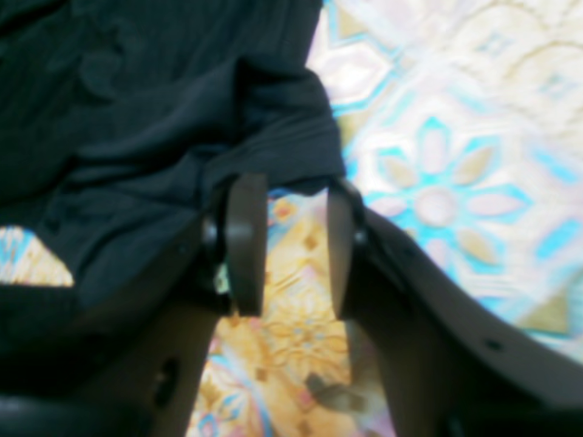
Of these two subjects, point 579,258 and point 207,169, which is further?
point 207,169

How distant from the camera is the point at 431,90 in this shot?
0.475 feet

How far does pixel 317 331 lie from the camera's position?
0.166 m

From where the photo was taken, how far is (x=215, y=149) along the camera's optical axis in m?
0.178

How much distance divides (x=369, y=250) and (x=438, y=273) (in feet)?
0.055

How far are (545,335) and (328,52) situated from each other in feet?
0.509

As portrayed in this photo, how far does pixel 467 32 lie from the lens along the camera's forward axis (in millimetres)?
139

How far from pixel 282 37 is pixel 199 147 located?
0.073m

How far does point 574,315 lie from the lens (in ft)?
0.392

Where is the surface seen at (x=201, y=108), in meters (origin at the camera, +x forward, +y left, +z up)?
(0.170, 0.046, 0.056)

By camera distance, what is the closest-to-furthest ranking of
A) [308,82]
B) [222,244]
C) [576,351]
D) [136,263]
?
[222,244] → [576,351] → [308,82] → [136,263]

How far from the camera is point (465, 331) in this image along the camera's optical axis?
0.189 ft

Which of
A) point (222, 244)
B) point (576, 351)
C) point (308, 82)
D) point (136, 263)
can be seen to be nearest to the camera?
point (222, 244)

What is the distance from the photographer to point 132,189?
8.01 inches

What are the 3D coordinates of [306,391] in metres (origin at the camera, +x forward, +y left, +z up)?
(0.168, -0.007, -0.088)

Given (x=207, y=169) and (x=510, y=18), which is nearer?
(x=510, y=18)

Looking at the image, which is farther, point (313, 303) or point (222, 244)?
point (313, 303)

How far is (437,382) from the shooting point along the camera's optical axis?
61mm

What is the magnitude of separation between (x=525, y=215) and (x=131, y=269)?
0.203 m

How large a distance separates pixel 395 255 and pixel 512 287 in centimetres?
8.1

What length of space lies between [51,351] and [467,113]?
154mm

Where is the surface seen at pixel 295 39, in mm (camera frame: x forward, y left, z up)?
(173, -2, 93)

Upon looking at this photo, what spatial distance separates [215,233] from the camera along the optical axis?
86mm
